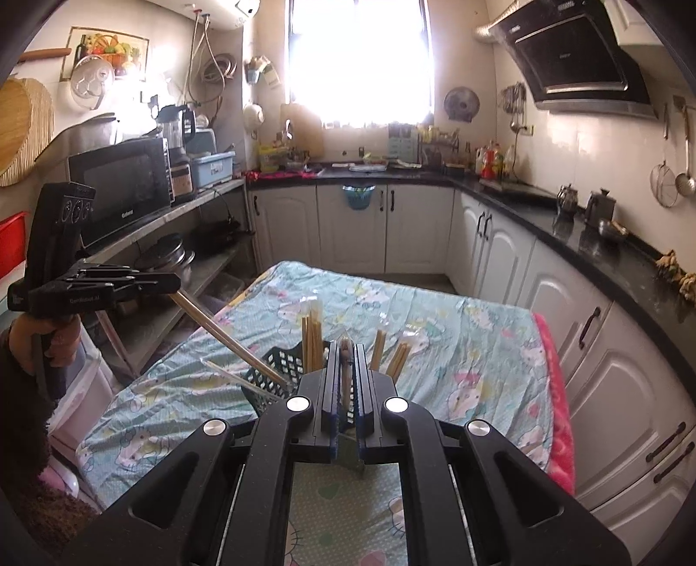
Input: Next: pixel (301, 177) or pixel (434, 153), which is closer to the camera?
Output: Pixel (301, 177), I think.
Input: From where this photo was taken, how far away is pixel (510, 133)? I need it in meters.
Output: It's roughly 1.44 m from the lens.
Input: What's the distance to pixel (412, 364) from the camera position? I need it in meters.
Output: Somewhere near 0.47 m.
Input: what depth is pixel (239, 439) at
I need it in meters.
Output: About 0.07 m.
